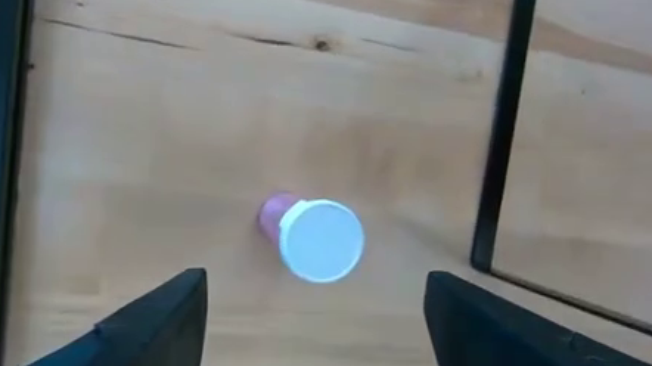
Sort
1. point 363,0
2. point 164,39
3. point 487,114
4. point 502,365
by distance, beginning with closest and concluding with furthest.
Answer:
point 502,365
point 164,39
point 363,0
point 487,114

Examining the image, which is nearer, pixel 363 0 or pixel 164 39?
pixel 164 39

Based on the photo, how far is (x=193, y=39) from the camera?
198 millimetres

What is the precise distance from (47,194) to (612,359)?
0.626ft

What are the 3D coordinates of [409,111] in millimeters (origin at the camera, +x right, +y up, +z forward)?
(38, 33, 228)

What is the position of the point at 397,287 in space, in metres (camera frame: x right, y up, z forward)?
(0.034, -0.050, 0.232)

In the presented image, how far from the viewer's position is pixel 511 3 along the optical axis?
240 mm

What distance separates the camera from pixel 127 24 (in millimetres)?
188

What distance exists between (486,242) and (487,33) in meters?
0.101

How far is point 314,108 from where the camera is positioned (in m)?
0.215

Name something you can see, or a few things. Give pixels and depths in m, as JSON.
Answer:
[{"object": "pink medicine bottle", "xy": [314, 241], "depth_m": 0.152}]

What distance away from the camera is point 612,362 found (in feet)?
0.226

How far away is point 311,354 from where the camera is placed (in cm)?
22.1

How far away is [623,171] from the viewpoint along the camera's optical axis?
0.873ft

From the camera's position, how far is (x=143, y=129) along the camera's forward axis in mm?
193

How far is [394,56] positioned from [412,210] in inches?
2.81

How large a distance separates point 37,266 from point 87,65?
3.30 inches

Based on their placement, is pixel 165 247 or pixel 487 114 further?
pixel 487 114
